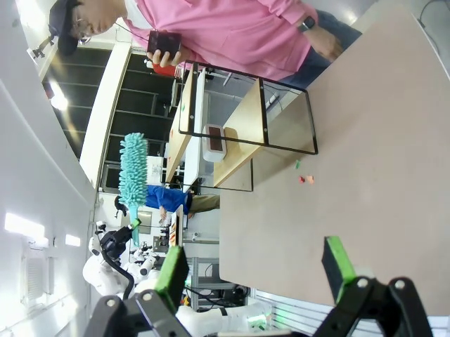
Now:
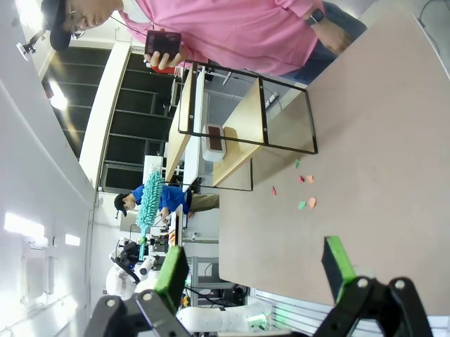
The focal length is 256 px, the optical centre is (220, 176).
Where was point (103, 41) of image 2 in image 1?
[103, 42]
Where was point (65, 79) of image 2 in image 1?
[65, 80]
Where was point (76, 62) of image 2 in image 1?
[76, 62]
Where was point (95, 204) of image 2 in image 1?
[96, 205]
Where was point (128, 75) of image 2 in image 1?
[128, 76]
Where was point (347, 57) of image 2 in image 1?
[345, 59]
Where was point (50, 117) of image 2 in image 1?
[50, 117]
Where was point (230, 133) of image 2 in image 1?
[231, 133]
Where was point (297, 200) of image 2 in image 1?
[298, 201]
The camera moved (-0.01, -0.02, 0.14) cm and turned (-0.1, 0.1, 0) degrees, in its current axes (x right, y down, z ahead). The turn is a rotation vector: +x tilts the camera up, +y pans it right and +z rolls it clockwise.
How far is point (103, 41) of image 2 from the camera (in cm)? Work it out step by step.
Same point in image 1: (103, 42)
Lens distortion: too large to triangulate
Depth ≈ 562.0 cm
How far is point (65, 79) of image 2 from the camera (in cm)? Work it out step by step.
Same point in image 1: (65, 80)
Lens distortion: too large to triangulate
Depth ≈ 535.5 cm
